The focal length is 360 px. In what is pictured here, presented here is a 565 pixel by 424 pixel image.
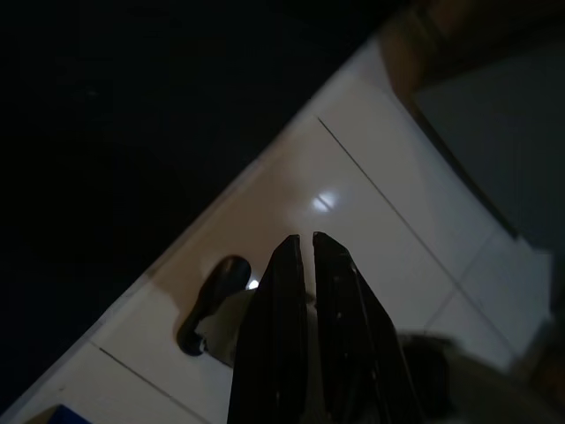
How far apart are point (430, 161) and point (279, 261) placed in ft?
2.760

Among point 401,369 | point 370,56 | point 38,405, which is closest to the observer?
point 401,369

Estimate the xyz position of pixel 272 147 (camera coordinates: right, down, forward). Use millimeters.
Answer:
(-28, -125, 703)

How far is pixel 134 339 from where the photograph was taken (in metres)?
0.629

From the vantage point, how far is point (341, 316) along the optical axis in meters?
0.075

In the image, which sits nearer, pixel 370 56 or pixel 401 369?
pixel 401 369

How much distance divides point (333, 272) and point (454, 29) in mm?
964

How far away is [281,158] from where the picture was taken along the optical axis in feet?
2.317

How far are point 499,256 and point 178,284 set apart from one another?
30.64 inches

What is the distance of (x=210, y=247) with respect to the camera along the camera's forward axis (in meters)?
0.659

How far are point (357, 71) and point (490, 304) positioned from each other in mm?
646

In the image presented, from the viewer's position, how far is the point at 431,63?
33.11 inches

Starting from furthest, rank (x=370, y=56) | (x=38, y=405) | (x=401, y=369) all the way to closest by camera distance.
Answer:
(x=370, y=56), (x=38, y=405), (x=401, y=369)

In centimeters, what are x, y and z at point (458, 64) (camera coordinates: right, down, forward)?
(35.8, -30.5, 74.5)

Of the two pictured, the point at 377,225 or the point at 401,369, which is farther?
the point at 377,225

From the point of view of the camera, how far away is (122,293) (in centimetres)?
61.7

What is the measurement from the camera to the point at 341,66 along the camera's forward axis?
0.774 m

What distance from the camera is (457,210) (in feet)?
2.864

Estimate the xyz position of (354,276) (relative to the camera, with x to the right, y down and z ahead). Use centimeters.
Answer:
(1.6, 1.5, 8.5)

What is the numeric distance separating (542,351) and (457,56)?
80.4cm

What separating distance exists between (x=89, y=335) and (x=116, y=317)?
49 mm

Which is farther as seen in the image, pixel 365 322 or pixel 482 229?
pixel 482 229

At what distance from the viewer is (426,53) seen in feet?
2.803
